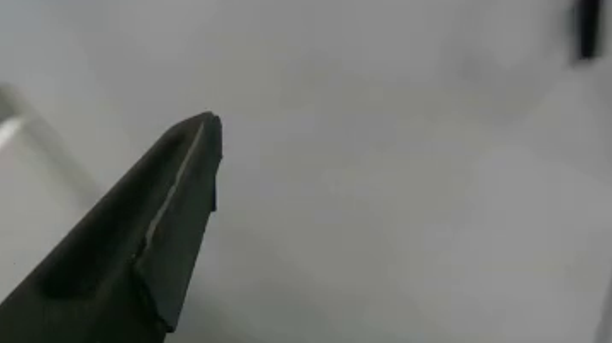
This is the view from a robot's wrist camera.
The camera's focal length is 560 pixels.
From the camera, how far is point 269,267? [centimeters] 53.7 cm
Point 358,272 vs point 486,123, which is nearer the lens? point 486,123
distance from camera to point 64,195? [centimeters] 46.0 cm
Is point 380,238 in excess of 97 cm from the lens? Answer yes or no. no
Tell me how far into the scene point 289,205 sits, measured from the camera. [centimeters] 43.8 cm
